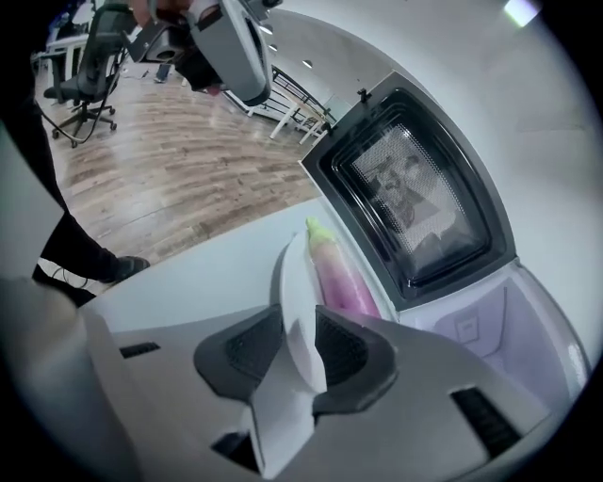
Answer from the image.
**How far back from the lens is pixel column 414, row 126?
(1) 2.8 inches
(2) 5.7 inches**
(2)

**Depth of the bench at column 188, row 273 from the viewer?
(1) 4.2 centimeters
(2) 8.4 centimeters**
(2)

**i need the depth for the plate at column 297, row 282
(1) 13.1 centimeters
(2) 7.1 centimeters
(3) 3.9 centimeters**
(1)

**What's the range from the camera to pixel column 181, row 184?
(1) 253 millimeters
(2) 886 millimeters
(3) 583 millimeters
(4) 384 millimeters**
(2)

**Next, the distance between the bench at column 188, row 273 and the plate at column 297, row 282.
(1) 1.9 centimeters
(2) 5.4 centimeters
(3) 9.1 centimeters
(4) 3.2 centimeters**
(3)

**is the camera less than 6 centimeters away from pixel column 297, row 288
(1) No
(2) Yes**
(1)

